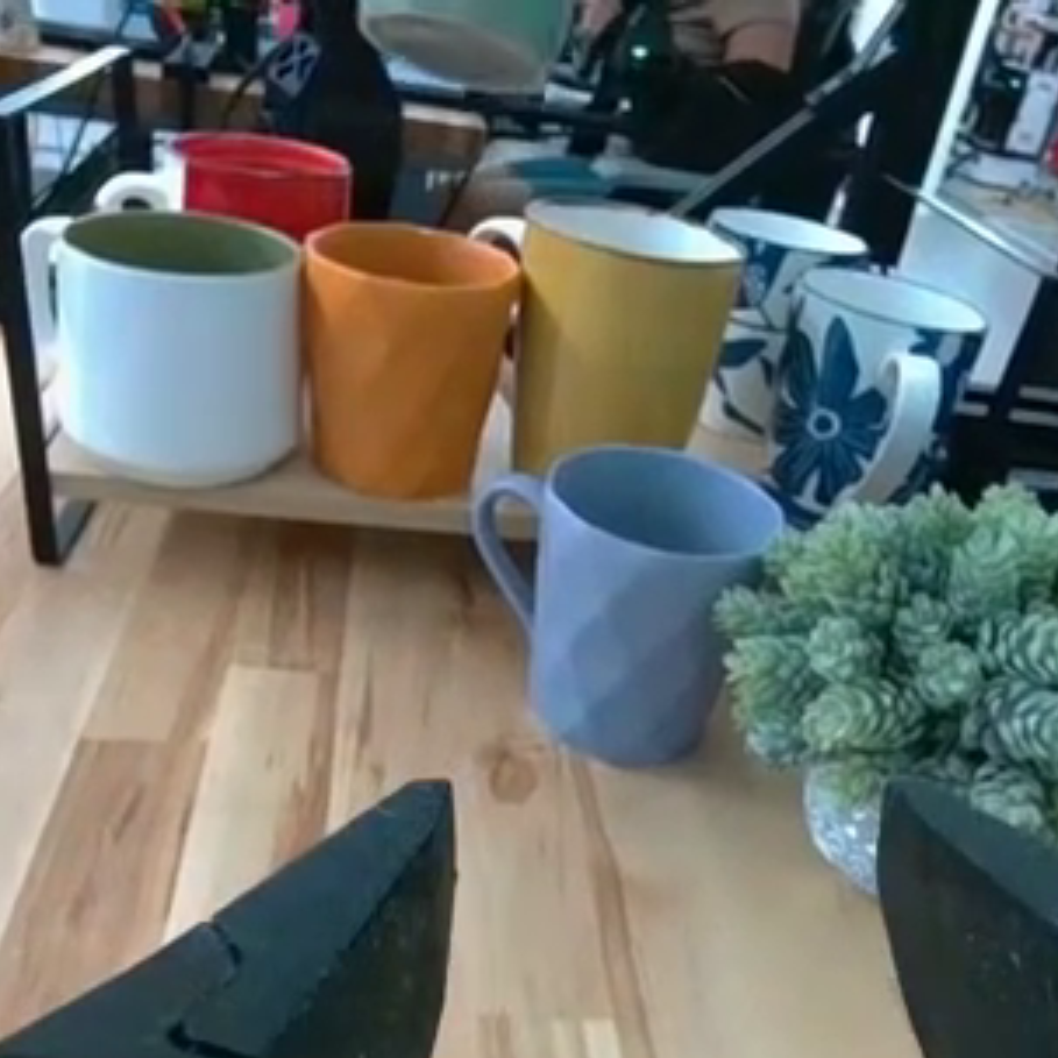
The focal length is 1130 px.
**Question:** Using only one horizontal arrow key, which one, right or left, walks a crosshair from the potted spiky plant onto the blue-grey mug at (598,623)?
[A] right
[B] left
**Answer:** B

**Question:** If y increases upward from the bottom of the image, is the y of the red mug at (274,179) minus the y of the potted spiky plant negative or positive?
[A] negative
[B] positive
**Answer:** B

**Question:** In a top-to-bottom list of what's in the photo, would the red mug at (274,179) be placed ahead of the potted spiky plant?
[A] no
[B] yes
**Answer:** B

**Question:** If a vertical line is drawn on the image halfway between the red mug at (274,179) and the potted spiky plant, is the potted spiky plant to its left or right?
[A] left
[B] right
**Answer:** B

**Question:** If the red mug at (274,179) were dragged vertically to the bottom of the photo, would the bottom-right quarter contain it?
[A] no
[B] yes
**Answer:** A

